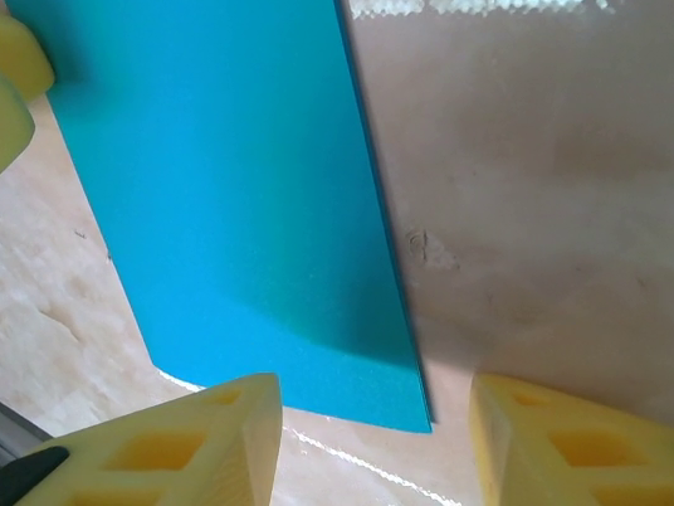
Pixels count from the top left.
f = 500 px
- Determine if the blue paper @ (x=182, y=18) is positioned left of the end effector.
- yep
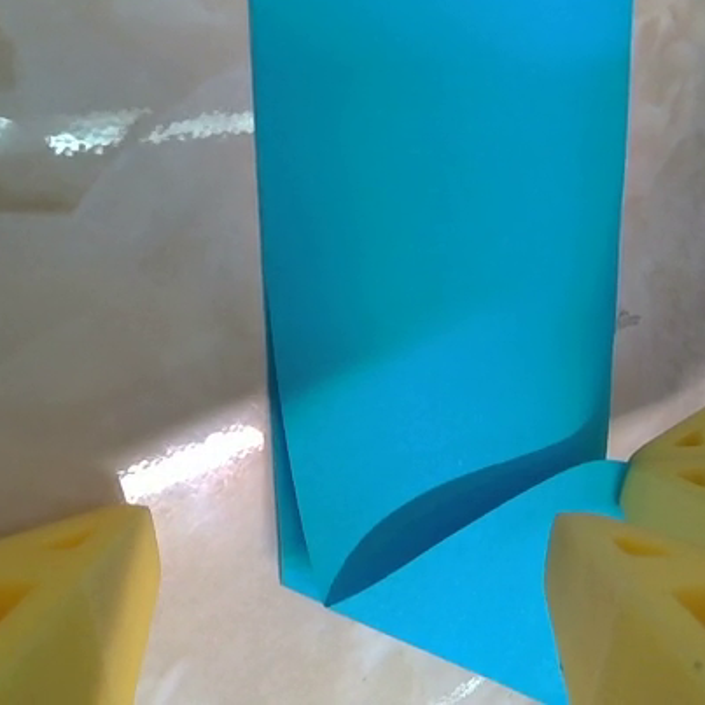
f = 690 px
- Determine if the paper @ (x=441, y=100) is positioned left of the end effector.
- nope
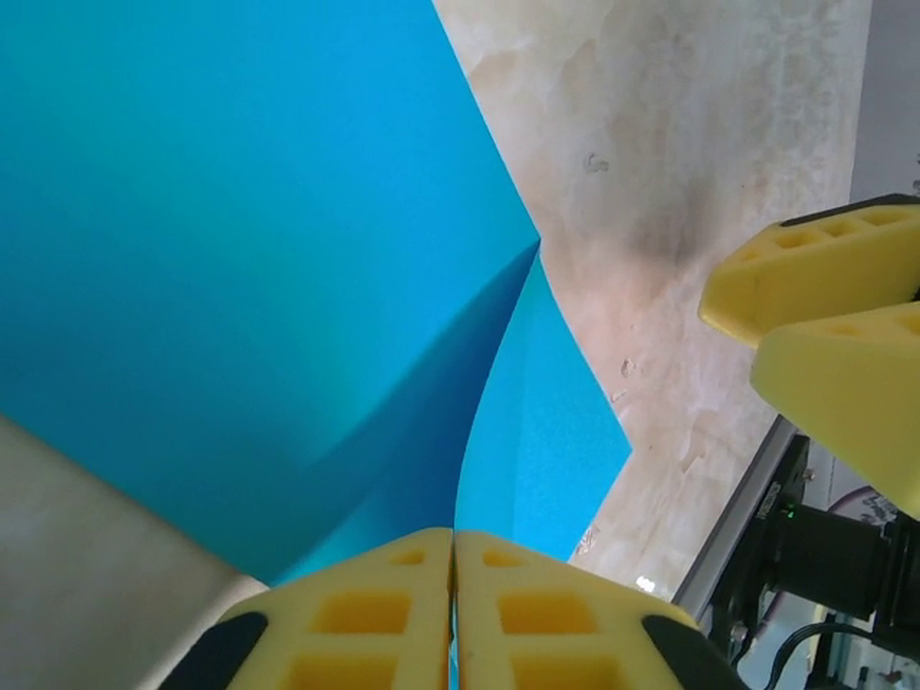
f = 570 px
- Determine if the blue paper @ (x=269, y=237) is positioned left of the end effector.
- yep
